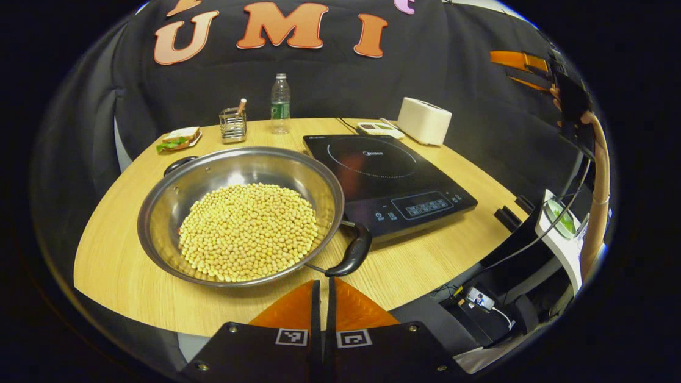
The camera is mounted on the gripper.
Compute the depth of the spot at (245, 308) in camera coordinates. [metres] 0.167
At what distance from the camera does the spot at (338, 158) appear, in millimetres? 379
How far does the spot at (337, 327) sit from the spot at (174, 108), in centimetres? 101.3
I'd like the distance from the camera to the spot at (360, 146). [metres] 0.440
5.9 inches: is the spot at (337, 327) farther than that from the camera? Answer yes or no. No.
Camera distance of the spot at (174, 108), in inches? 22.0
